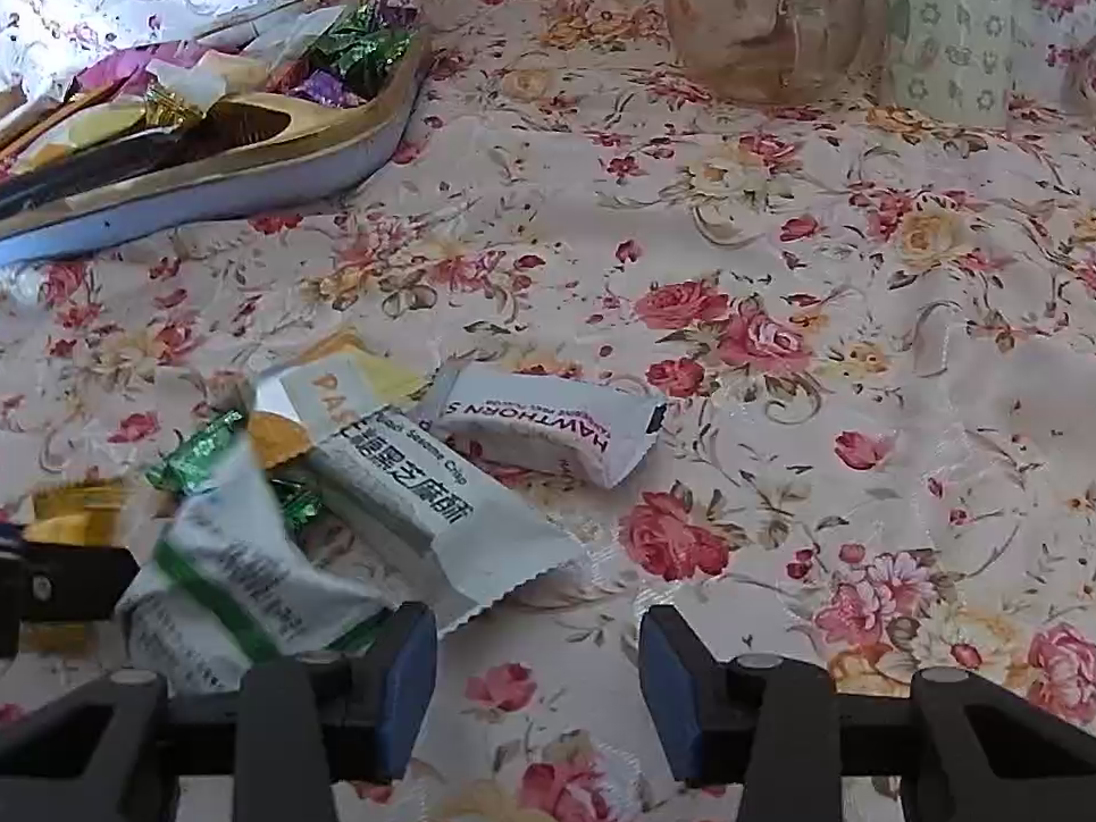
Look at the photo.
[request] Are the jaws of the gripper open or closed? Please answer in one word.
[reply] Open
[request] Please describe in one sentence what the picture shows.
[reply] The picture shows a black gripper with blue inner pads above a floral tablecloth on which several wrapped snacks lie, with a tray of more wrapped items and containers in the background.
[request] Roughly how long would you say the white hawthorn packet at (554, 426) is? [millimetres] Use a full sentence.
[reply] The real-world length of the white hawthorn packet at (554, 426) comes to approximately 63 mm.
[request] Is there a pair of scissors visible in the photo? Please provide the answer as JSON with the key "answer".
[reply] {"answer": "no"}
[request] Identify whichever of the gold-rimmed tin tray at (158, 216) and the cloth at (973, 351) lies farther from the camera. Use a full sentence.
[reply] Given the gold-rimmed tin tray at (158, 216) and the cloth at (973, 351), the farther one from the lens is the gold-rimmed tin tray.
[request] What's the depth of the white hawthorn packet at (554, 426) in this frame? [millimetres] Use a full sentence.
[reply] The photo places the white hawthorn packet at (554, 426) at a depth of 213 mm.
